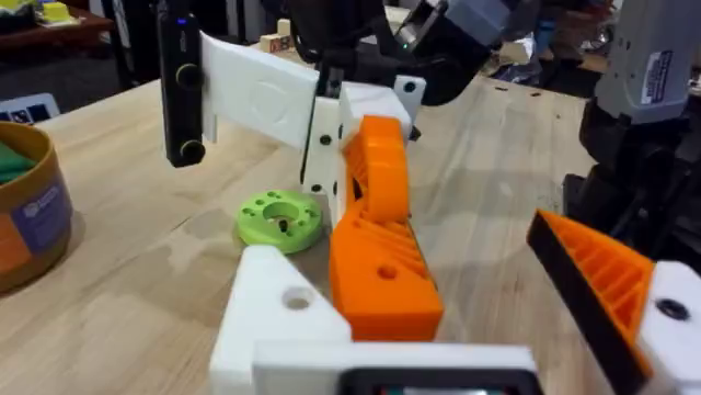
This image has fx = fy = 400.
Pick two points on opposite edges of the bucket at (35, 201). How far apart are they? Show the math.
Actual size ≈ 13.1 cm
Edge pixels: (36, 128), (36, 278)
Size in the image = 278 - 128 = 150 px
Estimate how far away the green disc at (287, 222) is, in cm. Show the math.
Actual size ≈ 8.4 cm
Edge pixels: (237, 222), (321, 222)
Size in the image = 321 - 237 = 84 px
Distance from the camera = focal length · actual size / size in the image = 400 · 8.4 / 84 = 40.0 cm
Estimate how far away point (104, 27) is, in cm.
136.3
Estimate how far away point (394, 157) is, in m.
0.187
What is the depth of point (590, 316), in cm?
17.3
